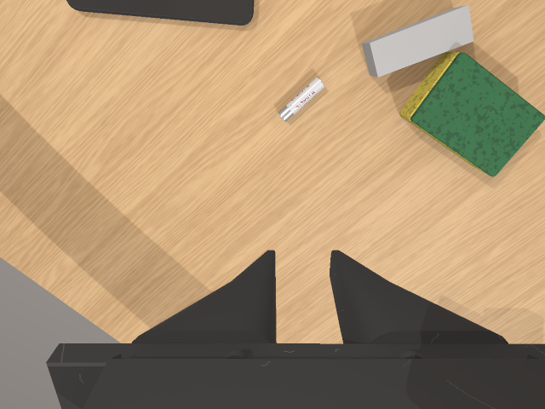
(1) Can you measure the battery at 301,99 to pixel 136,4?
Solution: Straight line: 147 millimetres.
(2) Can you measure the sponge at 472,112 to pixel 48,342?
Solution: Straight line: 1793 millimetres.
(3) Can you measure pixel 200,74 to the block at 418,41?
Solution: Straight line: 176 millimetres.
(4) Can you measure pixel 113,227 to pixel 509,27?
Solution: Straight line: 395 millimetres.
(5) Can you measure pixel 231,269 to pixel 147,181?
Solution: Straight line: 123 millimetres.
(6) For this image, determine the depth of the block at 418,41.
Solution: Its depth is about 292 millimetres.
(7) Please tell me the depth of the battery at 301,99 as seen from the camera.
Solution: Depth: 319 millimetres.
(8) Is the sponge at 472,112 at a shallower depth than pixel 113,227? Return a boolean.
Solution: true
